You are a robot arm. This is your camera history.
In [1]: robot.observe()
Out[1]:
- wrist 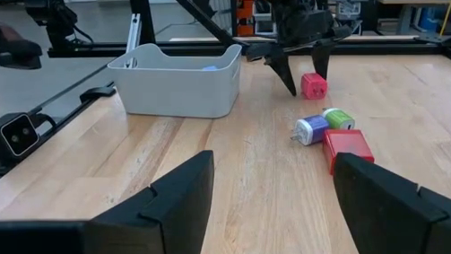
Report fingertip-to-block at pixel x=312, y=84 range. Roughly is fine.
around 409mm

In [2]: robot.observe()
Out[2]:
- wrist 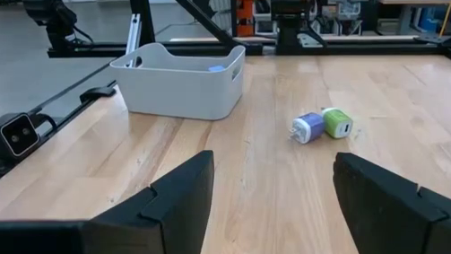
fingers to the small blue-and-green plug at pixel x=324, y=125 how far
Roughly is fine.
around 294mm

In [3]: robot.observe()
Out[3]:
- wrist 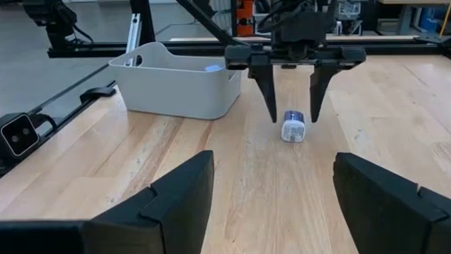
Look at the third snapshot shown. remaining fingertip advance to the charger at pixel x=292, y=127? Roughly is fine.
around 260mm

